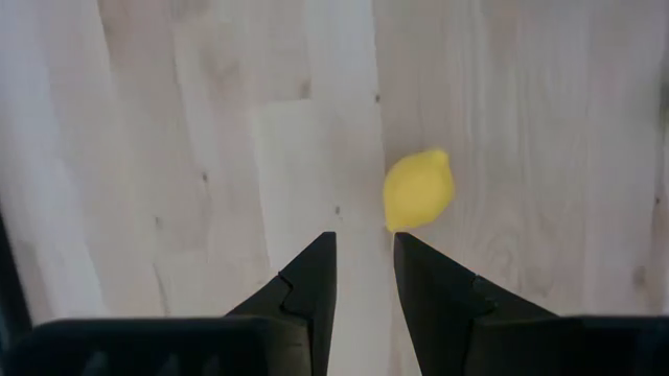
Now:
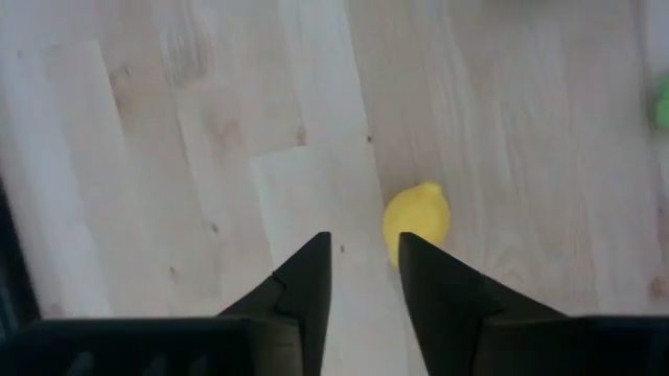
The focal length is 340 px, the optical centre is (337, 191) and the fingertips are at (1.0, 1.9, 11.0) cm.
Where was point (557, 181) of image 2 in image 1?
[562, 163]
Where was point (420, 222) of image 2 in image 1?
[422, 192]
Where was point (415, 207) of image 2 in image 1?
[418, 175]
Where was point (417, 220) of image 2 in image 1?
[419, 189]
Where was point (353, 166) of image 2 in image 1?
[357, 127]
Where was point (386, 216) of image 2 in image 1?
[386, 182]
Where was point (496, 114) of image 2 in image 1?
[511, 86]
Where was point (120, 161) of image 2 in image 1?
[106, 97]
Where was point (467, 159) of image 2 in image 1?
[476, 130]
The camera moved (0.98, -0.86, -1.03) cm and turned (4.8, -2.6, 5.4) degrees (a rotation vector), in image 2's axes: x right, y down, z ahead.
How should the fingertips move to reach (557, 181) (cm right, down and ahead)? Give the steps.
In image 1: (562, 163)
Lens distortion: small
With the camera's turn undone = (562, 163) rotated by (-4.8, 2.6, -5.4) degrees = (581, 169)
Parallax in x = 581 − 557 = 24 px
Pixels from centre = 581 − 337 = 244 px
Depth = (focal length × move right − pixels from centre × move ahead) / parallax = (340 × 0.98 − 244 × (-1.03)) / 24 = (333.2 − (-251.32)) / 24 = 584.52 / 24 = 24.4 cm
Right of the camera ≈ 16.1 cm
Down from the camera ≈ -0.7 cm
From the fingertips = (right, down, depth) − fingertips = (16.1, -0.7, 24.4) − (1.0, 1.9, 11.0) = (15.1, -2.6, 13.4) cm
Would closing now pinch that exact spot? no
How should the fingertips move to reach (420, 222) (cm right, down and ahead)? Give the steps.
In image 1: (422, 192)
Lens distortion: small
With the camera's turn undone = (422, 192) rotated by (-4.8, 2.6, -5.4) degrees = (440, 212)
Parallax in x = 440 − 420 = 20 px
Pixels from centre = 440 − 337 = 103 px
Depth = (focal length × move right − pixels from centre × move ahead) / parallax = (340 × 0.98 − 103 × (-1.03)) / 20 = (333.2 − (-106.09)) / 20 = 439.29 / 20 = 22.0 cm
Right of the camera = (x − centre x) × depth / focal length = (420 − 337) × 22.0 / 340 = 5.4 cm
Down from the camera = (y − centre y) × depth / focal length = (222 − 191) × 22.0 / 340 = 2.0 cm
From the fingertips = (right, down, depth) − fingertips = (5.4, 2.0, 22.0) − (1.0, 1.9, 11.0) = (4.4, 0.1, 11.0) cm
Would closing now pinch that exact spot? no
